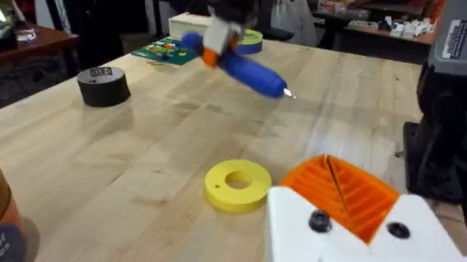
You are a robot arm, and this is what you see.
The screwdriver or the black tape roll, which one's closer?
screwdriver
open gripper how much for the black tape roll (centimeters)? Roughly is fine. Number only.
8
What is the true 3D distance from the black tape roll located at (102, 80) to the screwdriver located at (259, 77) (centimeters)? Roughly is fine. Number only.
32
